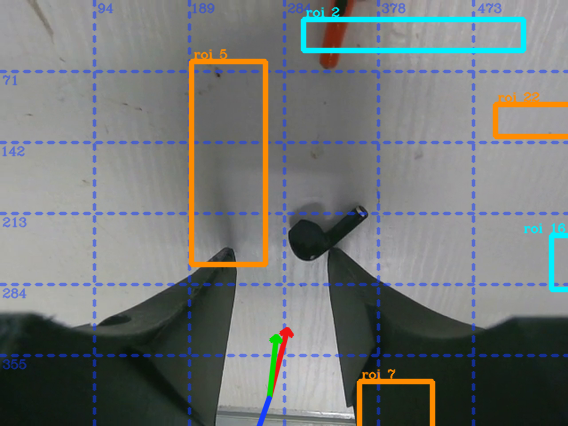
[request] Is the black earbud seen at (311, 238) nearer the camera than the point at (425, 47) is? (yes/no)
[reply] no
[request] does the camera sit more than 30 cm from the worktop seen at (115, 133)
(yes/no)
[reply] no
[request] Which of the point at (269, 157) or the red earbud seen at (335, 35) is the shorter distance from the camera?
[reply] red earbud seen at (335, 35)
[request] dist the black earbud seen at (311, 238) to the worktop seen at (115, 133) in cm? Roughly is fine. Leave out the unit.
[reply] 8
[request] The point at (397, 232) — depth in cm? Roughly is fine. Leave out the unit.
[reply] 14
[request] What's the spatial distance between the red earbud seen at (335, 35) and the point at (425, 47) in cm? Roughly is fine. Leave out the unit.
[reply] 3
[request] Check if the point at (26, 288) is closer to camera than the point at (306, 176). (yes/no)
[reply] no
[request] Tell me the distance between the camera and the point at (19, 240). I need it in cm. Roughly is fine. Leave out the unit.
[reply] 16
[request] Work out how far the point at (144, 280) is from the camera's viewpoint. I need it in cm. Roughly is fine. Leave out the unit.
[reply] 17
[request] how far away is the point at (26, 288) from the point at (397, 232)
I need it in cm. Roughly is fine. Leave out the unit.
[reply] 19
